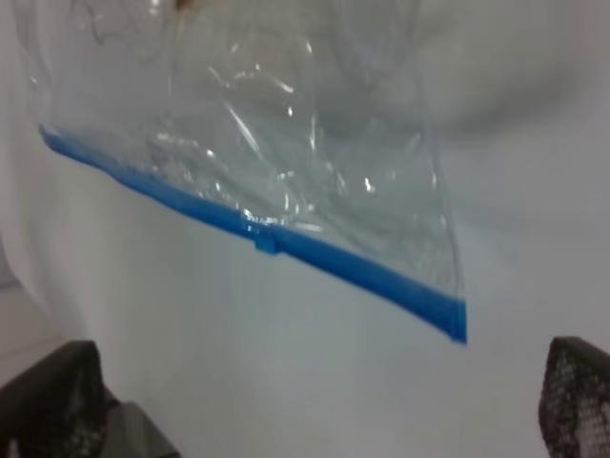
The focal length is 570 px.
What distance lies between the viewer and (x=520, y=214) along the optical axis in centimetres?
16.2

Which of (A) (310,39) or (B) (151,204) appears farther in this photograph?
(B) (151,204)

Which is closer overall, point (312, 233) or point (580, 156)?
point (580, 156)

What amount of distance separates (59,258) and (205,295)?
0.263 metres

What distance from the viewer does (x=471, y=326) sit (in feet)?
0.602

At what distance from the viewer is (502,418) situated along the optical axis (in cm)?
18.1

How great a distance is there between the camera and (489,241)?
0.562 feet

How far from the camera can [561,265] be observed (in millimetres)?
155

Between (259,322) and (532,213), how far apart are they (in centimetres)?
15.8

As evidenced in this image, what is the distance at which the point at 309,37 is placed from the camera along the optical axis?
21.2 centimetres

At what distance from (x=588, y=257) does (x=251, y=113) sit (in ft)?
0.494

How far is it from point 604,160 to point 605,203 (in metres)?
0.011

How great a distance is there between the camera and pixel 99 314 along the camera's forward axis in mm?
475

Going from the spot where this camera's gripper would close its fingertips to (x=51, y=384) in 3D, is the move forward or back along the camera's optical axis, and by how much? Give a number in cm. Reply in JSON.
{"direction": "back", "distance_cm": 2.2}

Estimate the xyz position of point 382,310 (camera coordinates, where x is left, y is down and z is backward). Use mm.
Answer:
(-30, 29, -213)

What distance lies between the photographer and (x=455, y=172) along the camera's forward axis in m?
0.176

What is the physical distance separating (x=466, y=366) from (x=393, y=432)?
0.168 ft

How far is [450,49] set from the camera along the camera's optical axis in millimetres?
168

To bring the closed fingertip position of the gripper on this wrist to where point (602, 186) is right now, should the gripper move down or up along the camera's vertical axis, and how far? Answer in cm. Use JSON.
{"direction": "up", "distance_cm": 4.2}

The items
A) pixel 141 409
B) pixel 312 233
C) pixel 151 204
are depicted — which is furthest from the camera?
pixel 141 409

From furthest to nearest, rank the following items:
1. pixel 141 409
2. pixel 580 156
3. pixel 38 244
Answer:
pixel 38 244, pixel 141 409, pixel 580 156

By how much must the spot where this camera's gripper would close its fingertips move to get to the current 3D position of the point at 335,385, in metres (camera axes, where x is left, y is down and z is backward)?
(-0.009, 0.035, -0.126)

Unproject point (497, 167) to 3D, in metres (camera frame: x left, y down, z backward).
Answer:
(-0.055, -0.019, -0.164)

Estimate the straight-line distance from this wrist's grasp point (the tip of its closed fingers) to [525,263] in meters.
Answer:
0.076

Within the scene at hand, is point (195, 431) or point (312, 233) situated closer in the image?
point (312, 233)

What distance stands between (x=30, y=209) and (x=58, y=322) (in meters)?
0.114

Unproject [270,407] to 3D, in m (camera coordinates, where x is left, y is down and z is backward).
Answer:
(0.017, 0.089, -0.292)
